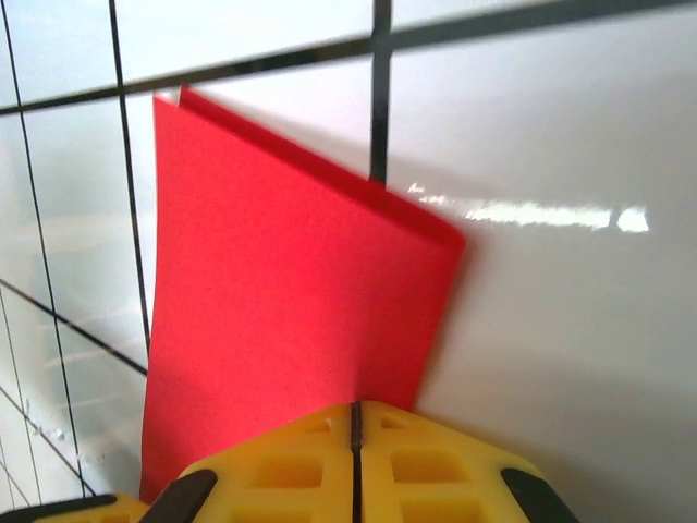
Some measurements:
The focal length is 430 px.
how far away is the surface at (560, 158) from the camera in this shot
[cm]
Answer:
6.1 centimeters
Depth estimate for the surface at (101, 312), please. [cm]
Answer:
17.9 centimeters
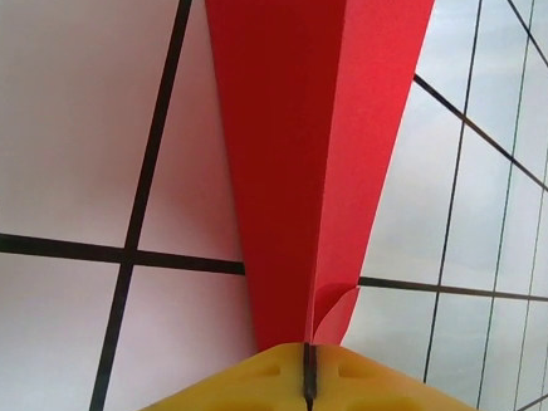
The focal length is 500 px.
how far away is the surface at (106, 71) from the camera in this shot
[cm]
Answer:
12.1 centimeters
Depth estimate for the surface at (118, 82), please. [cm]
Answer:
12.4 centimeters
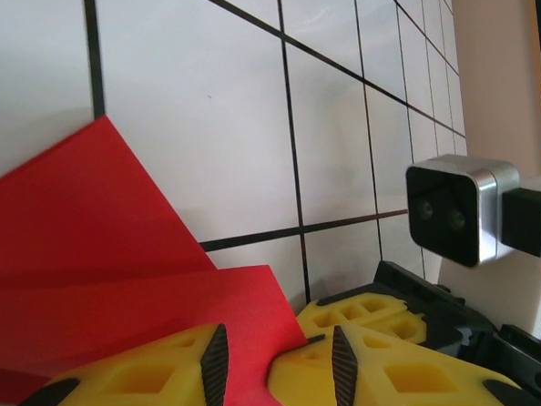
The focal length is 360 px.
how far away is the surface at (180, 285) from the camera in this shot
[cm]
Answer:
10.8 centimeters
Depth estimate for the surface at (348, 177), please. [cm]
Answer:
23.1 centimeters
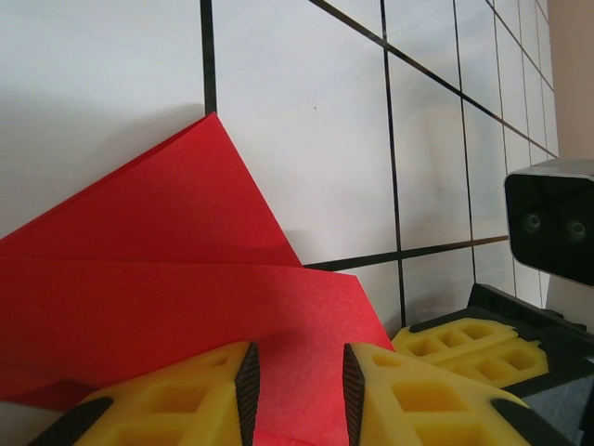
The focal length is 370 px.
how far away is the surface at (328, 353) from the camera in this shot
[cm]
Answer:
10.7 centimeters
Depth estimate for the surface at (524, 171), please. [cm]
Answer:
14.7 centimeters
